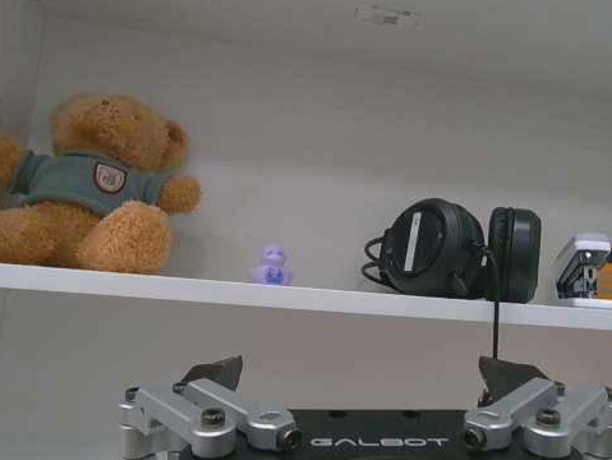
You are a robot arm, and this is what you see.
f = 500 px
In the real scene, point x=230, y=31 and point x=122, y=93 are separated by 16.0 cm, point to point.
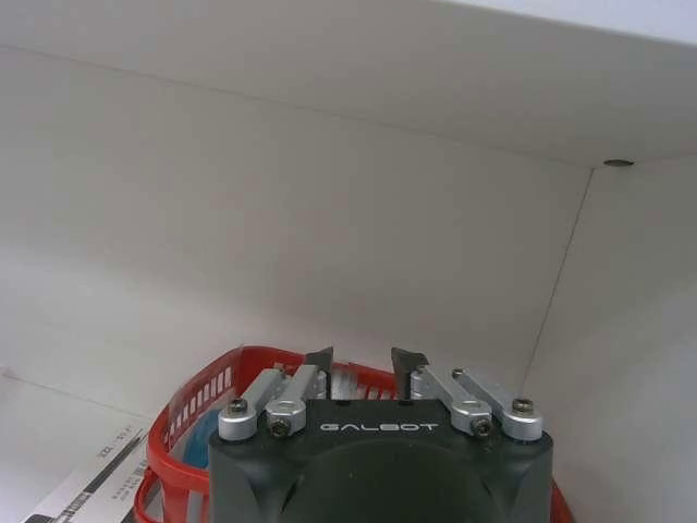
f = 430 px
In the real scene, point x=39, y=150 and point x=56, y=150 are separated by 1.8 cm, point to point.
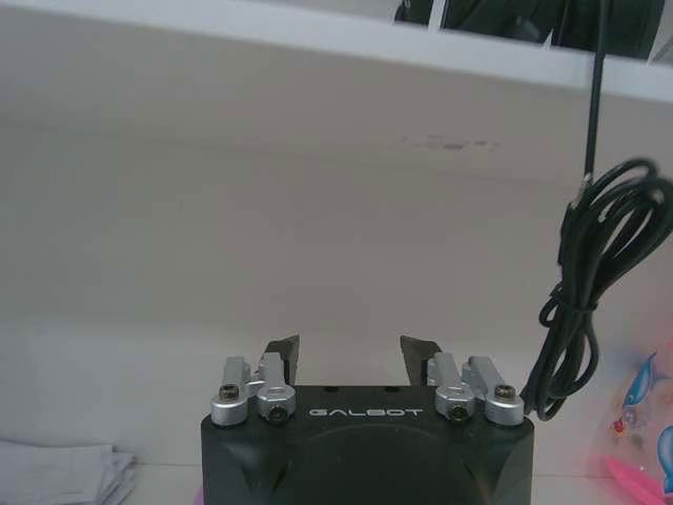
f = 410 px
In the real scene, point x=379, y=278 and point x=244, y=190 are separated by 18.1 cm, point to point.
